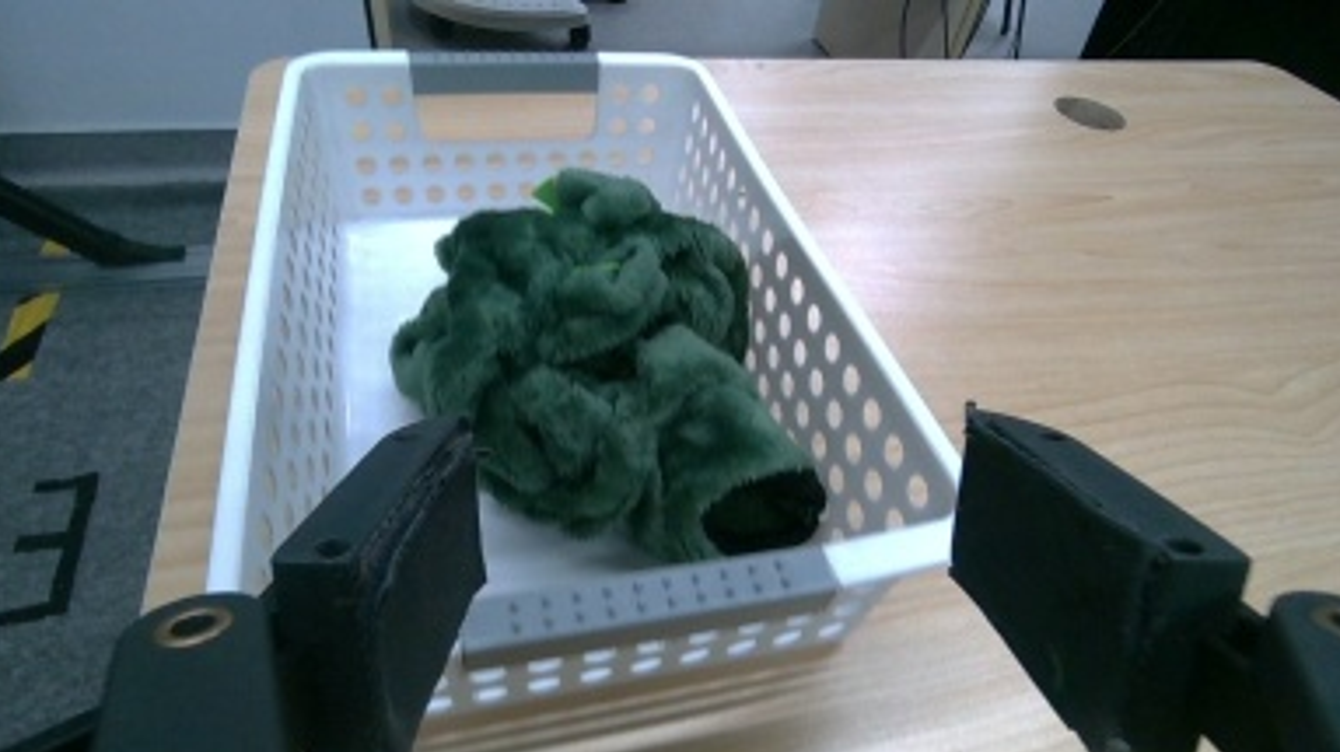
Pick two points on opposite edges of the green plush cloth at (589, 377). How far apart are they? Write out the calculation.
Actual size ≈ 10.9 cm
Endpoints: (531, 212), (651, 552)
Apparent size = sqrt((651 - 531)^2 + (552 - 212)^2) = 361 px
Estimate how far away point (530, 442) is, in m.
0.21
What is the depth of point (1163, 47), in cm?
124.2
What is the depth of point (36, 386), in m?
1.03
